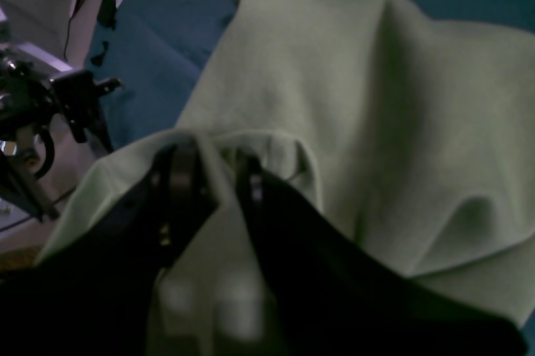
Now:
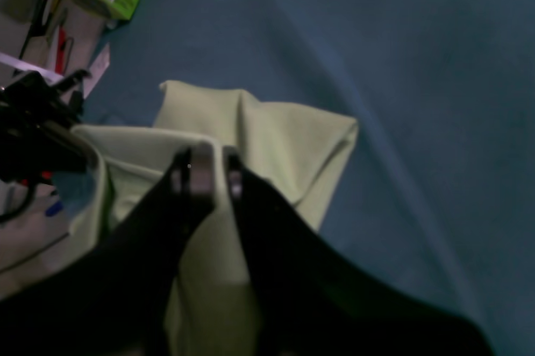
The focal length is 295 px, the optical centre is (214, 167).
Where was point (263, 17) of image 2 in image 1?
out of view
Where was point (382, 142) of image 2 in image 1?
out of view
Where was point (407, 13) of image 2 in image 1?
out of view
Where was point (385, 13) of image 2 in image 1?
out of view
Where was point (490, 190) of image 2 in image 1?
out of view
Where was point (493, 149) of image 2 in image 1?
out of view
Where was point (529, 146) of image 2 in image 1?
out of view
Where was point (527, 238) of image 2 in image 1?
out of view
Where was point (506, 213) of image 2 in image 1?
out of view
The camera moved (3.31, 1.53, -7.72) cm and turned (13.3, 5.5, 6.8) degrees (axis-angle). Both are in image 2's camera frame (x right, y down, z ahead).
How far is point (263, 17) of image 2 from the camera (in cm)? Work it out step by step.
In image 1: out of view, so can't triangulate
Depth by eye ≈ 21.8 cm
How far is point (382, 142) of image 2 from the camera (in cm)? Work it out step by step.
In image 1: out of view, so can't triangulate
Depth by eye ≈ 13.8 cm
